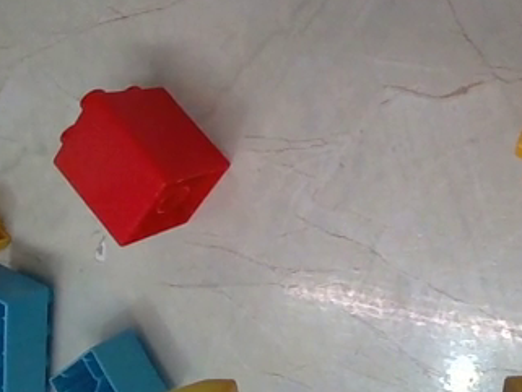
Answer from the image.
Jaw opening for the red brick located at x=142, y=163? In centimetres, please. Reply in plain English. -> The width across the red brick located at x=142, y=163 works out to 5 centimetres.
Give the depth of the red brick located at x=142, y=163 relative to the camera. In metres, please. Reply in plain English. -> From the lens, the red brick located at x=142, y=163 is about 0.19 metres away.
